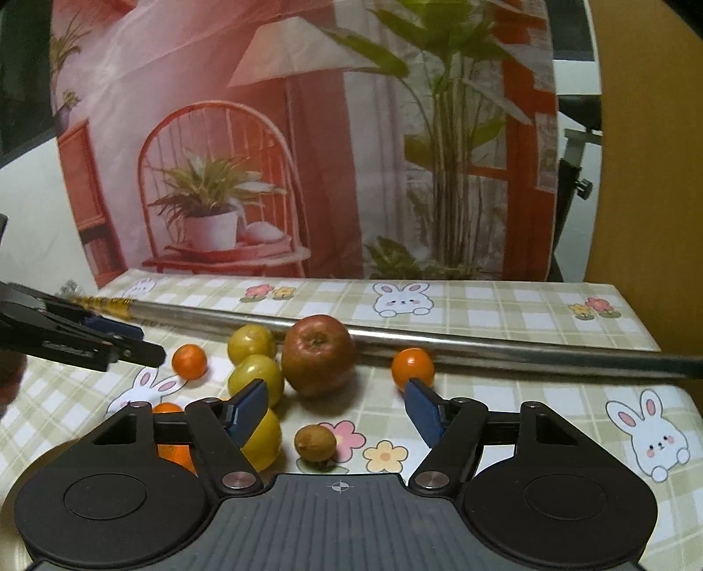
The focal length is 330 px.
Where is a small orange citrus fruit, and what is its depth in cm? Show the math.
Pixel: (411, 363)
Endpoints: (391, 372), (433, 365)
Span in pixels = √((433 − 391)² + (372 − 365)²) = 43 px
True span ≈ 3.4 cm
Depth = focal length × true span ÷ span in pixels = 330 × 3.4 ÷ 43 = 26.1 cm
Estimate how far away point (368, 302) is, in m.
0.41
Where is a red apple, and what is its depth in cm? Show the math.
Pixel: (318, 357)
Endpoints: (303, 318), (331, 392)
Span in pixels = √((331 − 303)² + (392 − 318)²) = 79 px
True span ≈ 6.4 cm
Depth = focal length × true span ÷ span in pixels = 330 × 6.4 ÷ 79 = 26.7 cm
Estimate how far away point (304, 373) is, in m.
0.25
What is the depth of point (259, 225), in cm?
67.0
